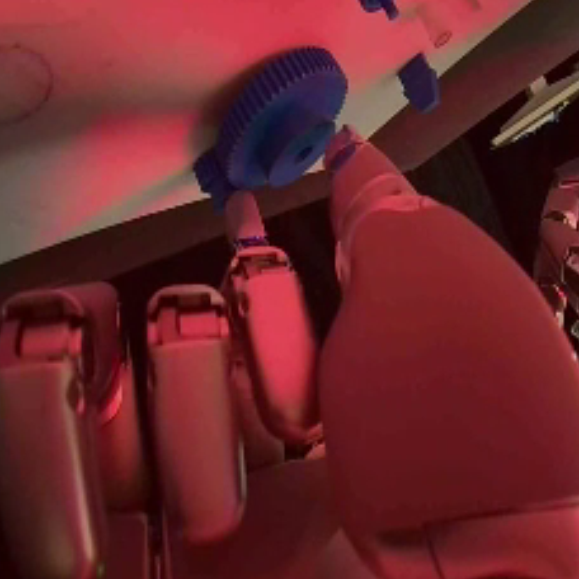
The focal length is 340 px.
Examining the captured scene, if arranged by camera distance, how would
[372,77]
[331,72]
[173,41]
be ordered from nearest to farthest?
1. [173,41]
2. [331,72]
3. [372,77]

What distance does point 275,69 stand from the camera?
113 mm

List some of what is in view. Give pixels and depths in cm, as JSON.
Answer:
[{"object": "gear", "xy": [278, 115], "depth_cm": 12.3}]

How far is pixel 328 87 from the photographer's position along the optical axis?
0.408ft

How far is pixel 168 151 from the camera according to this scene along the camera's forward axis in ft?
0.44

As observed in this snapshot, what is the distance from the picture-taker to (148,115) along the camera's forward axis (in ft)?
0.35

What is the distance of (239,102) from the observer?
0.390 ft

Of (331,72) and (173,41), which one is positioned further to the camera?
(331,72)

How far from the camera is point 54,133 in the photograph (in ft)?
0.28

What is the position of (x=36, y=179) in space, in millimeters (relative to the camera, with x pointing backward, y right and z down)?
(-97, -86, -28)

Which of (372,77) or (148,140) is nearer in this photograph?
(148,140)

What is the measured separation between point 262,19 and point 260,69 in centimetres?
2.3

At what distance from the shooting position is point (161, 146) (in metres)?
0.13

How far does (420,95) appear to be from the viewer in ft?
0.56

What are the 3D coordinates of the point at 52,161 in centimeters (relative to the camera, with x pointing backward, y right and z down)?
(-9.5, -7.8, -3.1)

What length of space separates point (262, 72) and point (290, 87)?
1.1 centimetres

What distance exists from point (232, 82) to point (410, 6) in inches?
3.17
